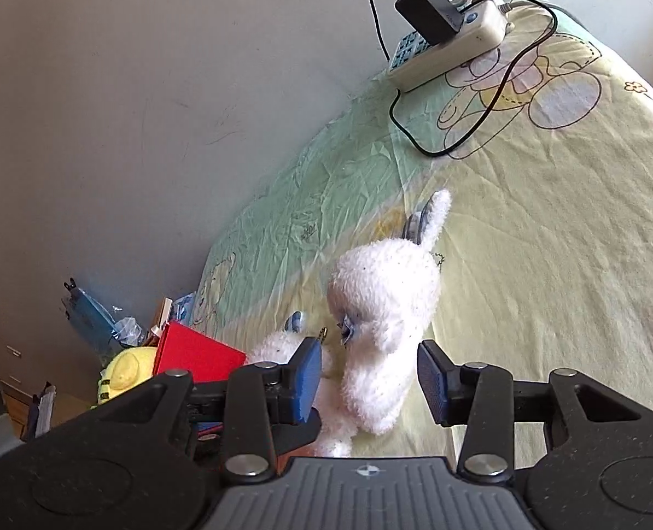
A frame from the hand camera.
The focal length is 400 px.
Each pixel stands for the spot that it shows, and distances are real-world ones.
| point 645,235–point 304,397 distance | 192 mm |
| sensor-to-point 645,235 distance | 168 mm |
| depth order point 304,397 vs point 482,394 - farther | point 304,397 |
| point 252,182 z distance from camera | 752 mm |
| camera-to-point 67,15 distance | 484 mm |
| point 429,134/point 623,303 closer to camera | point 623,303 |
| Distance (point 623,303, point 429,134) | 274 mm |
